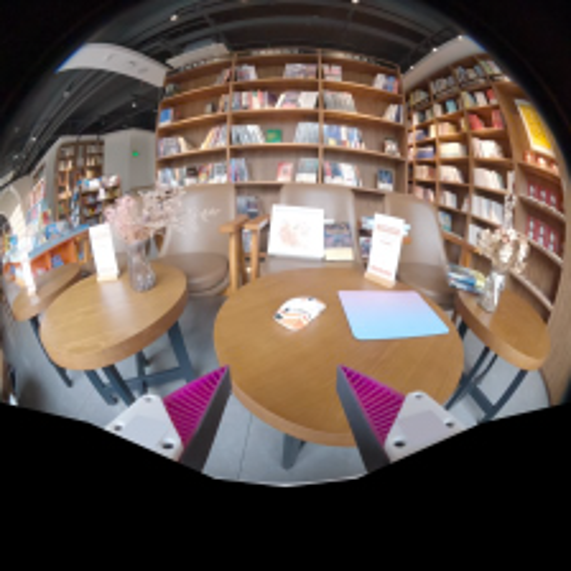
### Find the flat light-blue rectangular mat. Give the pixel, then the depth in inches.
391,314, 19.8 inches

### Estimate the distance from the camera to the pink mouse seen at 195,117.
No pink mouse visible.

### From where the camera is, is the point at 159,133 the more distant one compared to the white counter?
Not in frame.

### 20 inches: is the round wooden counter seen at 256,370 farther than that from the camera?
No.

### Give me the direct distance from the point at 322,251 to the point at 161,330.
34.8 inches.

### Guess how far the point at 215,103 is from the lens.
66.4 inches.

